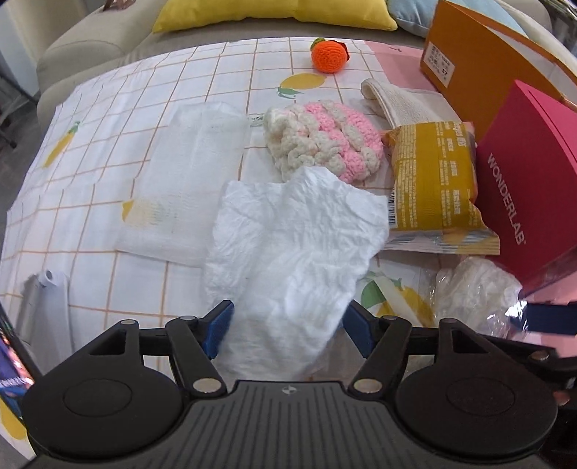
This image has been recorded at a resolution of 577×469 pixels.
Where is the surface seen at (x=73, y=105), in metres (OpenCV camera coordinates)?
(-0.348, -0.213, 0.302)

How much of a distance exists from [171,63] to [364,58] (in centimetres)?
27.0

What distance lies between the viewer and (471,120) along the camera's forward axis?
0.733 ft

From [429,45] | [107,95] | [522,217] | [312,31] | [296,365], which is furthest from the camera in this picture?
[312,31]

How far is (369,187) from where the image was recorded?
20.3 cm

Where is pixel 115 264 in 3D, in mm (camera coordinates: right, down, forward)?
(-132, 22, 178)

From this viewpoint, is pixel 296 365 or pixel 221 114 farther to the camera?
pixel 221 114

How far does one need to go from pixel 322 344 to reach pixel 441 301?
78mm

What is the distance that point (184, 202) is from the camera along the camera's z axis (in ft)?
0.658

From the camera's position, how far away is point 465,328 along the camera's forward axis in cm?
8.1

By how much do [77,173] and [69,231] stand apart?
77 millimetres

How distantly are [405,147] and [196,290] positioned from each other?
0.558 feet

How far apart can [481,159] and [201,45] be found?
0.441m

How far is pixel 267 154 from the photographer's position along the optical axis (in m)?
0.219

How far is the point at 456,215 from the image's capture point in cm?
13.3

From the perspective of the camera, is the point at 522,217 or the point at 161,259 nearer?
the point at 522,217

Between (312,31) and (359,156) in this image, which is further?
(312,31)

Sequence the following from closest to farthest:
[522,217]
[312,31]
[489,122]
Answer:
[522,217]
[489,122]
[312,31]

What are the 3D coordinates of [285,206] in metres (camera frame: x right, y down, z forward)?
(-0.001, -0.012, 0.122)

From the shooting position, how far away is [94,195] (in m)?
0.209

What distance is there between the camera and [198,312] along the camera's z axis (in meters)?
0.162

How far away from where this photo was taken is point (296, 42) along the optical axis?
32.6cm

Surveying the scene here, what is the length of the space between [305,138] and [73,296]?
8.51 inches
